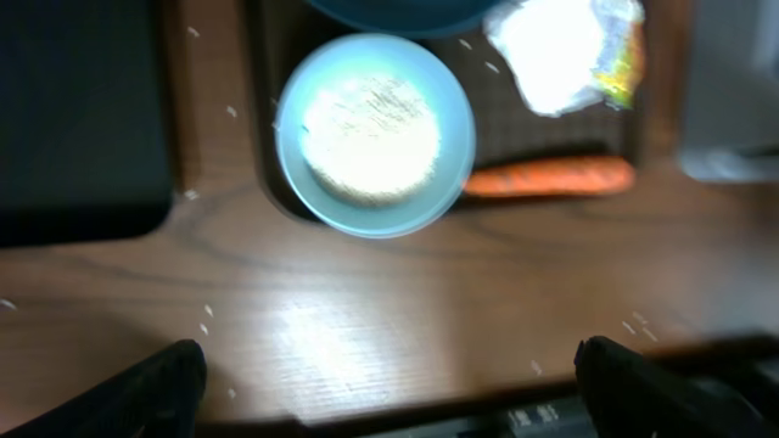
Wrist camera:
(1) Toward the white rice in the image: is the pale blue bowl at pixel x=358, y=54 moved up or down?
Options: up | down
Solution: down
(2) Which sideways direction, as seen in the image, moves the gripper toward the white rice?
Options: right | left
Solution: left
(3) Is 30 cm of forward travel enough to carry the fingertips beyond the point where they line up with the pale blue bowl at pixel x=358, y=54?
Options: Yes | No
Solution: Yes
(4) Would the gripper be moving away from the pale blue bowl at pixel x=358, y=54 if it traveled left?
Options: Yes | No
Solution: No
